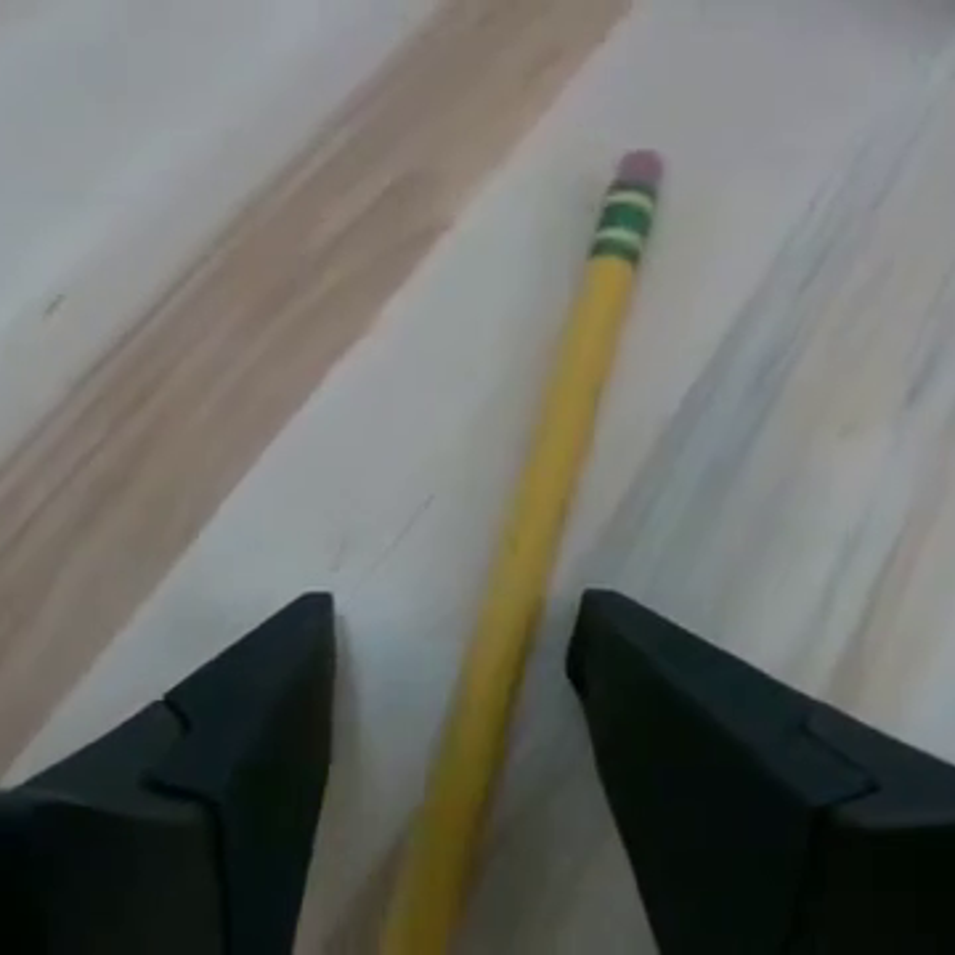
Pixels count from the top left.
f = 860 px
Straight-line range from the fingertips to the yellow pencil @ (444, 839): 3 cm.
